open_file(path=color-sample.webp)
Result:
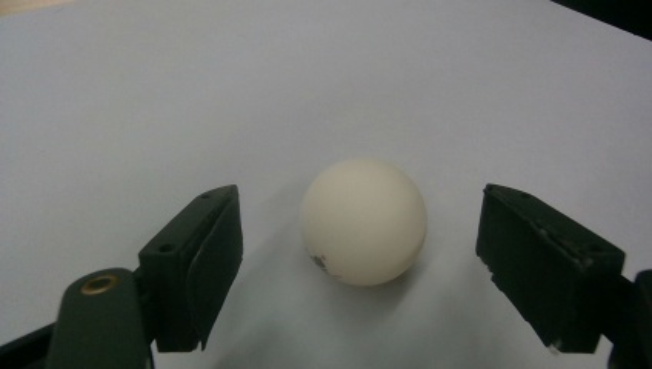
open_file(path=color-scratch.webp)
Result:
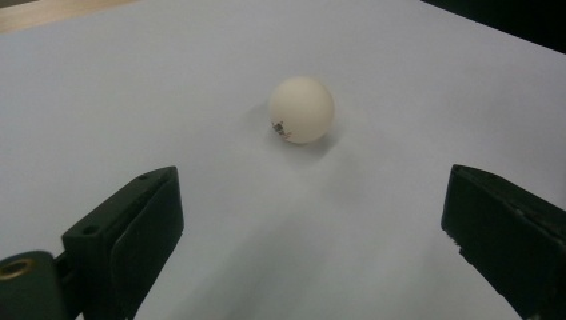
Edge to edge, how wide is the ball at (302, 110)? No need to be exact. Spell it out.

Four centimetres.

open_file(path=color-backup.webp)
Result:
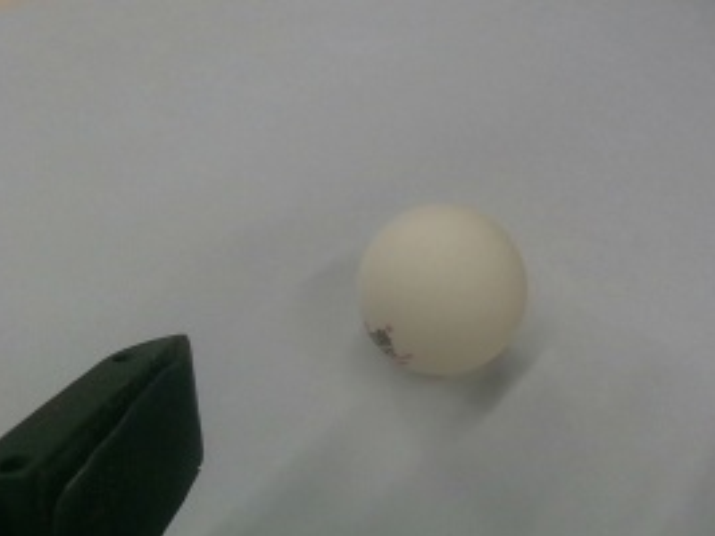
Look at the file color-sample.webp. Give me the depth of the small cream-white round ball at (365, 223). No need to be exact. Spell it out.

Nine centimetres.

